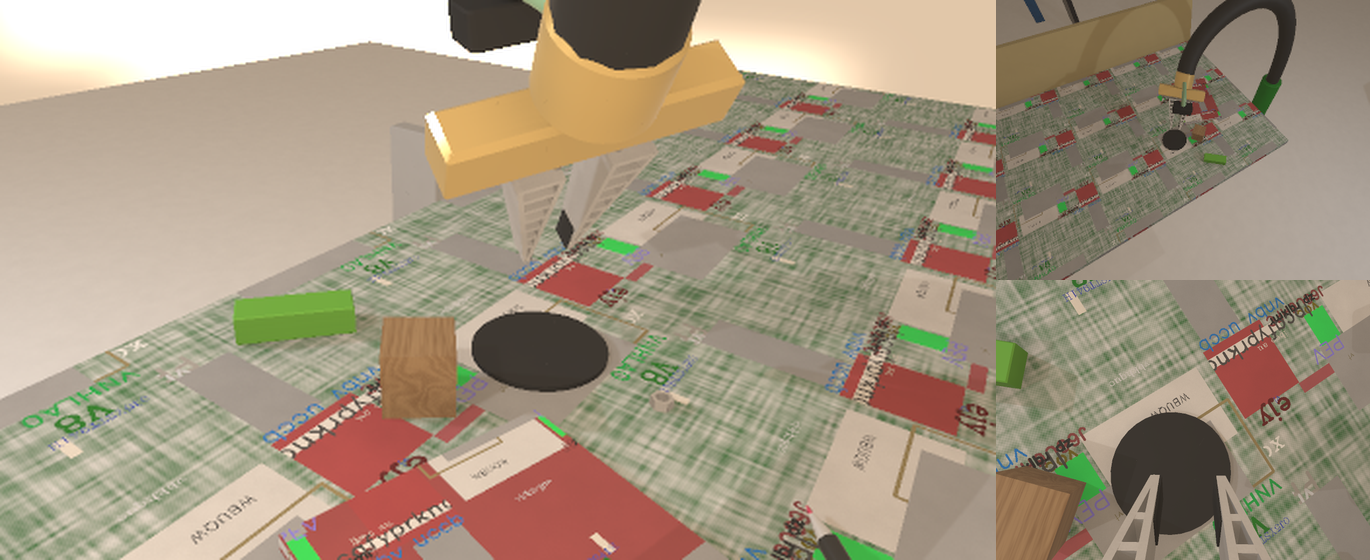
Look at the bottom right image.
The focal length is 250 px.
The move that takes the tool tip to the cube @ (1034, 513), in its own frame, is 86 millimeters to the left, 28 millimeters down and 7 millimeters forward.
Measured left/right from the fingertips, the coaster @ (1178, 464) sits 7 millimeters to the left.
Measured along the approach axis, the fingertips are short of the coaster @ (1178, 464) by 65 millimeters.
